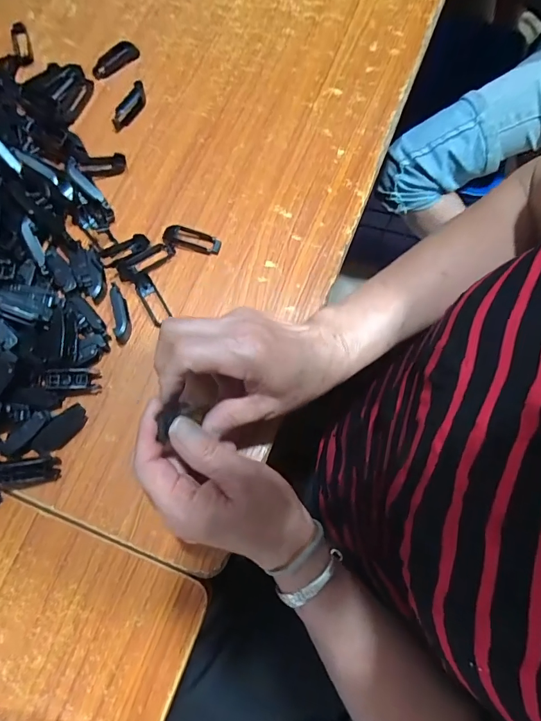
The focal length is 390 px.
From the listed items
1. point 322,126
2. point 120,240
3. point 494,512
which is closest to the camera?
point 494,512

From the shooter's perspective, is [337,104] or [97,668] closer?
[97,668]

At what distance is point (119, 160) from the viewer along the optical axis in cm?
39.8

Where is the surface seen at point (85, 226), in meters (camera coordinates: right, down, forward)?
(-0.183, -0.130, 0.384)

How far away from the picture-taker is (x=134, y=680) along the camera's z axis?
28.0 centimetres

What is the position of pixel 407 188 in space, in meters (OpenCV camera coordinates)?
(0.228, -0.284, 0.678)

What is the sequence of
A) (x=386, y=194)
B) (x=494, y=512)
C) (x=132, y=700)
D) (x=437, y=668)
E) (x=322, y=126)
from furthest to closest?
(x=386, y=194) → (x=322, y=126) → (x=132, y=700) → (x=437, y=668) → (x=494, y=512)

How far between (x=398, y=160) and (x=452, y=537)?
61.8 centimetres

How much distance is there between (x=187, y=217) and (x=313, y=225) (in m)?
0.126

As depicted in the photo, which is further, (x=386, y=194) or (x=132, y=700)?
(x=386, y=194)

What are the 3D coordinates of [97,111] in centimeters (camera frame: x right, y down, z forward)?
(-18.4, -26.3, 42.4)

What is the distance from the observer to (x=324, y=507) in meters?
0.414

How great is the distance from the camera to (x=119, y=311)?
1.168ft

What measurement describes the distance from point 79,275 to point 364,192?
28.6cm

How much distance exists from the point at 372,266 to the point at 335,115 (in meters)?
0.614

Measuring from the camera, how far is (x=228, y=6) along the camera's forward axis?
1.521 ft

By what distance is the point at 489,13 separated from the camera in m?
0.825

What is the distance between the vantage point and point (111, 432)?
332 mm

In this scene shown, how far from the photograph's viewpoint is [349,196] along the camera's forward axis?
15.79 inches

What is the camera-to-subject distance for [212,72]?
44.4cm

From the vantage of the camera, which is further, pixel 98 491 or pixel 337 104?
pixel 337 104

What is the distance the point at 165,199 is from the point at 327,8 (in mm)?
296

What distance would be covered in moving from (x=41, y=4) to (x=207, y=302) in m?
0.435
